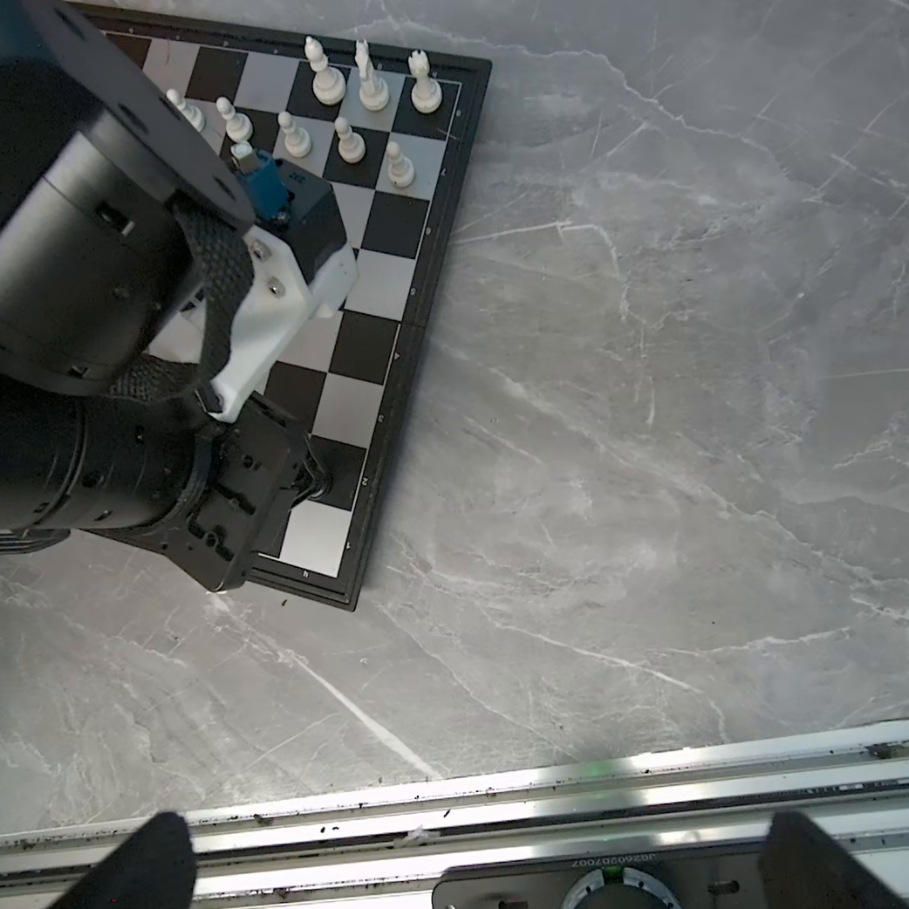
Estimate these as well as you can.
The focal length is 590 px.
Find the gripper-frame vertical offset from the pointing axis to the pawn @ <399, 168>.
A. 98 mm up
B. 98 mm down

A.

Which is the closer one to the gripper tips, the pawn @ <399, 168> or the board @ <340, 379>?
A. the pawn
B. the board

B.

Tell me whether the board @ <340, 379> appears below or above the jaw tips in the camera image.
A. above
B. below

A.

